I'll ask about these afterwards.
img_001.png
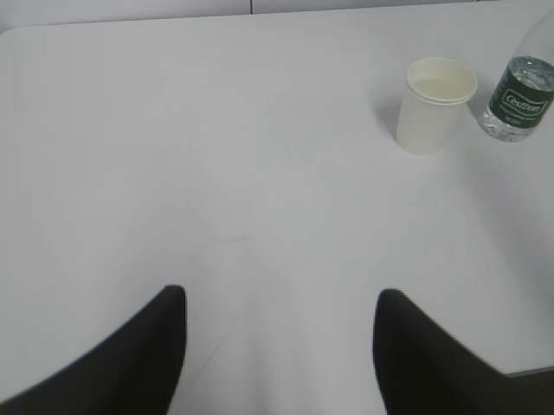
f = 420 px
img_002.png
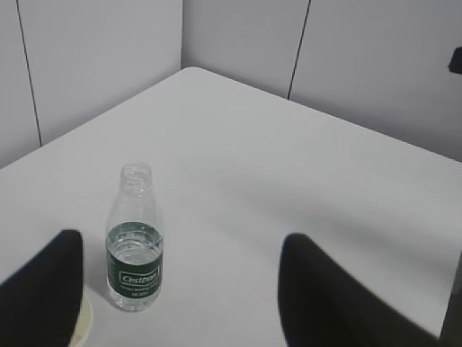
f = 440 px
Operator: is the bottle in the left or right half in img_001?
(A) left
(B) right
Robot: B
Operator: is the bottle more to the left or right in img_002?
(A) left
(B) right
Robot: A
